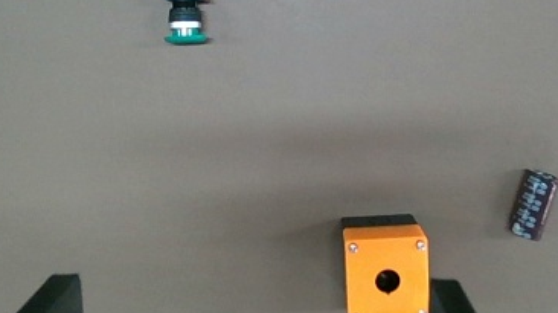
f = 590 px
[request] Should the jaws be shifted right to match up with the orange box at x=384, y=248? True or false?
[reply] True.
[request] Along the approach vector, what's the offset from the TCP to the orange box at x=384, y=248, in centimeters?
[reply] 33.7 cm.
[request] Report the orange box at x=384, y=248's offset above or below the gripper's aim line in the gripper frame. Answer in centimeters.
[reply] Down: 12.8 cm.
